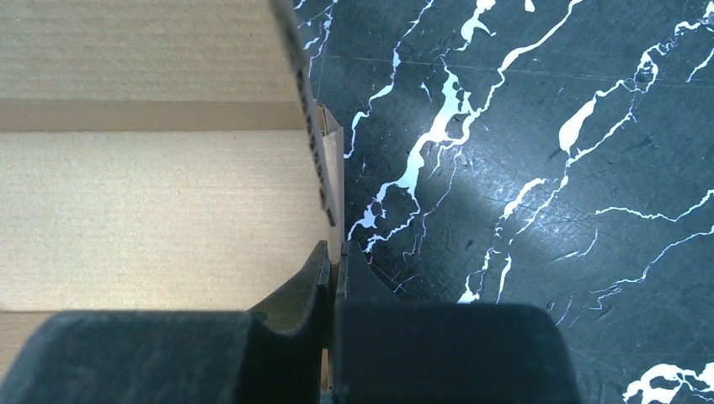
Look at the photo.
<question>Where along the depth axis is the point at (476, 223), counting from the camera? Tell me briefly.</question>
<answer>From the lens, the point at (476, 223) is about 7.2 inches away.</answer>
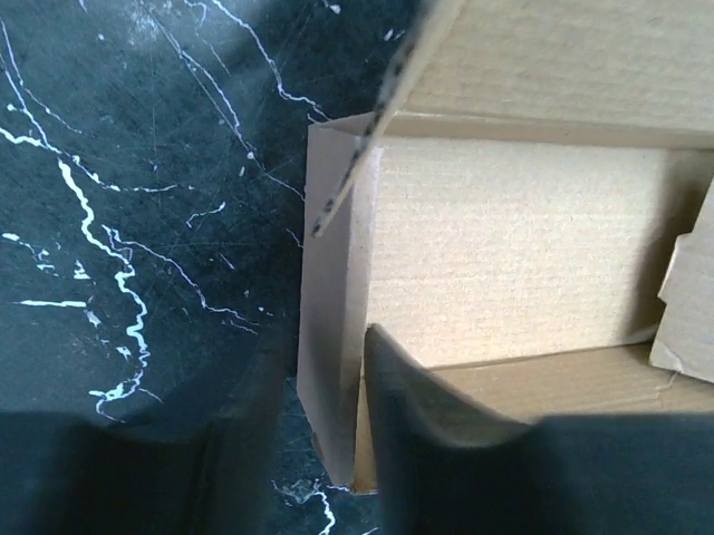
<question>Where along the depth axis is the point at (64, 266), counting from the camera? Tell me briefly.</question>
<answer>From the lens, the point at (64, 266) is about 5.3 inches away.</answer>
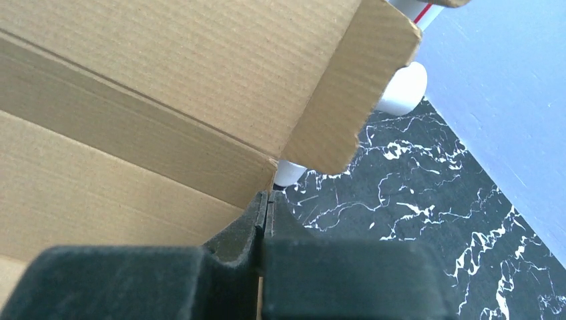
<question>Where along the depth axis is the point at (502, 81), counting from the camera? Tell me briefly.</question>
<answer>From the lens, the point at (502, 81) is about 17.2 inches away.</answer>
